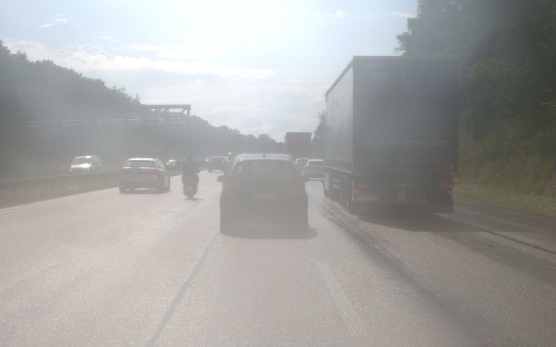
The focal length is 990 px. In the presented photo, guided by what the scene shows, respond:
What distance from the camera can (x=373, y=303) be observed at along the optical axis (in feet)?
34.1

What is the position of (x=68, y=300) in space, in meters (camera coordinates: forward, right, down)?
(10.52, -2.20, 1.37)

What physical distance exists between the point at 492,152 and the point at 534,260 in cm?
4323

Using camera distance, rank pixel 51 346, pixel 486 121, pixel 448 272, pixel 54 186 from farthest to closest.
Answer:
1. pixel 486 121
2. pixel 54 186
3. pixel 448 272
4. pixel 51 346

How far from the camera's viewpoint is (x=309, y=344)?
820cm

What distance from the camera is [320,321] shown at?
935cm

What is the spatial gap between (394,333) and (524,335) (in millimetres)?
1162

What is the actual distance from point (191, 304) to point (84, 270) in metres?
3.13

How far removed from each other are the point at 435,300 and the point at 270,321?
2312 mm

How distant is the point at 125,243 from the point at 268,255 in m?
3.17

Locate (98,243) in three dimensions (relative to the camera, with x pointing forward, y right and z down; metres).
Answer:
(17.45, -3.12, 1.29)

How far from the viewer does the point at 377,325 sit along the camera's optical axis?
363 inches

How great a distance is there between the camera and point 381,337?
8500mm

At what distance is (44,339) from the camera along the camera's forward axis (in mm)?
8213

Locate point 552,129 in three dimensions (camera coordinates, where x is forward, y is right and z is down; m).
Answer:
(50.17, 13.95, -2.04)

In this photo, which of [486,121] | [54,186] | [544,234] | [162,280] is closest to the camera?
[162,280]

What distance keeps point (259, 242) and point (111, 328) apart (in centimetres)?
920

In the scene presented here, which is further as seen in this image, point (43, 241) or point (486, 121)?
point (486, 121)

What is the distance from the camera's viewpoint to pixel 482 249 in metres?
16.6

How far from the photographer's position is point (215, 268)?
533 inches

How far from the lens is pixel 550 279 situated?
41.5 feet

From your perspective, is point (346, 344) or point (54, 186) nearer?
point (346, 344)

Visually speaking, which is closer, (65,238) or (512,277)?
(512,277)
